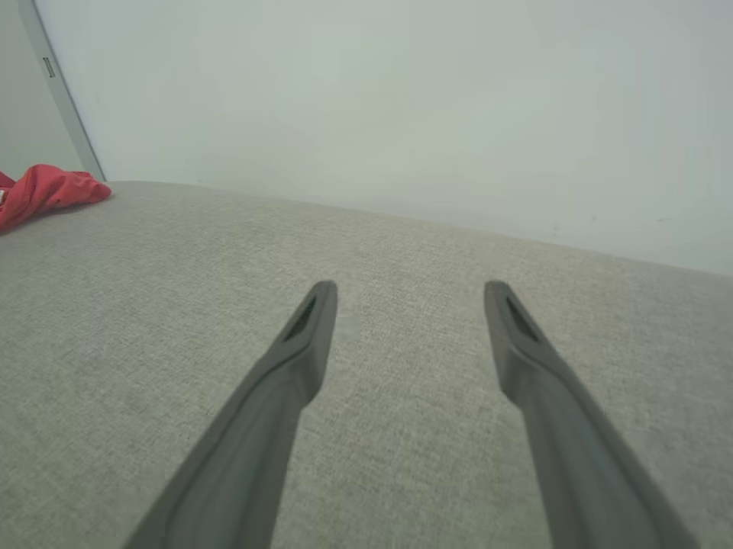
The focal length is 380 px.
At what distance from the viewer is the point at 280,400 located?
76 millimetres

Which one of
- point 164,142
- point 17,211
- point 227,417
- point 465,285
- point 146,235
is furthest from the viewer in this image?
point 164,142

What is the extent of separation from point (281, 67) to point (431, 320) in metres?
0.48

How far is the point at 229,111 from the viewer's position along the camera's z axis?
62.6 cm

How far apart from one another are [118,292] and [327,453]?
0.19 m

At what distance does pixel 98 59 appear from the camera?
2.397 ft

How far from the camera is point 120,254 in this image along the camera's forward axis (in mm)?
311

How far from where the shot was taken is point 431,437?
14.6 centimetres

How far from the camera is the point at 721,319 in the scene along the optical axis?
0.19 m

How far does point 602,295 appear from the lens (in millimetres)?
219

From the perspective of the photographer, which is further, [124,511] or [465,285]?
[465,285]

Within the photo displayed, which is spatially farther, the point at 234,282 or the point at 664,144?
the point at 664,144

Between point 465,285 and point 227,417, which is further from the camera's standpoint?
point 465,285

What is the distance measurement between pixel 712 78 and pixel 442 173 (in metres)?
0.29

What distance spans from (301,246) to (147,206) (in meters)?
0.22

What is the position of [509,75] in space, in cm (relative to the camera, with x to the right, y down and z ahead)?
(15.7, -22.1, 39.0)

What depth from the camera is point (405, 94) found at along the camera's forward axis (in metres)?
0.46

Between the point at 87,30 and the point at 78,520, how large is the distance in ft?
2.91

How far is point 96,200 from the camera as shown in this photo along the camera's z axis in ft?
1.46

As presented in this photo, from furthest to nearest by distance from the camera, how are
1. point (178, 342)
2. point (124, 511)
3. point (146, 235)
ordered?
point (146, 235)
point (178, 342)
point (124, 511)

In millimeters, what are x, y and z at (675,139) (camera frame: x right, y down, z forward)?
(312, -137, 337)

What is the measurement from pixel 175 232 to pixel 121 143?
2.134 ft

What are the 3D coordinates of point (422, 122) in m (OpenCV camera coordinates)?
(0.071, -0.195, 0.467)
